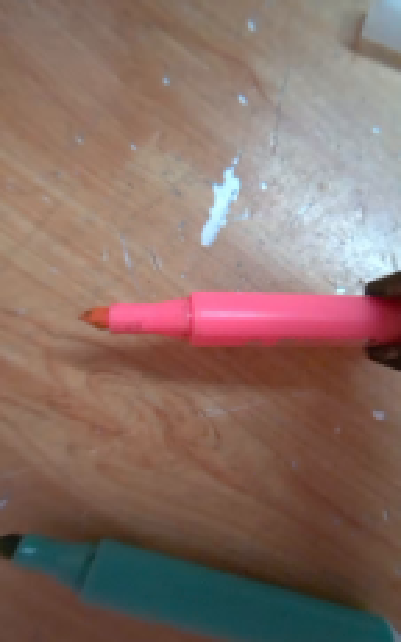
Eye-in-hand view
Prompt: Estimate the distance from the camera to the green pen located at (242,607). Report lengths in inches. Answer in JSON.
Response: {"result_in": 3.5}

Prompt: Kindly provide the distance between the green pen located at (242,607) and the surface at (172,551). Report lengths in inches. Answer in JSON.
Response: {"result_in": 1.0}

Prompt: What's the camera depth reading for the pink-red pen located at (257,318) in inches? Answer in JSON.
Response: {"result_in": 3.0}

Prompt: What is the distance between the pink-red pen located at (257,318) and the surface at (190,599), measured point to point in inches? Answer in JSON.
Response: {"result_in": 3.3}

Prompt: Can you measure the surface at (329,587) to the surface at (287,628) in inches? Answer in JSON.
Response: {"result_in": 0.9}

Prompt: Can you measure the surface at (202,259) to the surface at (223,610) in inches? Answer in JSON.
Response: {"result_in": 4.3}

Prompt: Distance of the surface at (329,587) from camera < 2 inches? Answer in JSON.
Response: {"result": false}

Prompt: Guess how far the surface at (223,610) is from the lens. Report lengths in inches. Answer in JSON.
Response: {"result_in": 3.4}

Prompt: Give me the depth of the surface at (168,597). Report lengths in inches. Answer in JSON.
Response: {"result_in": 3.4}

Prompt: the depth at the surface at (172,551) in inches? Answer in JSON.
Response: {"result_in": 3.8}

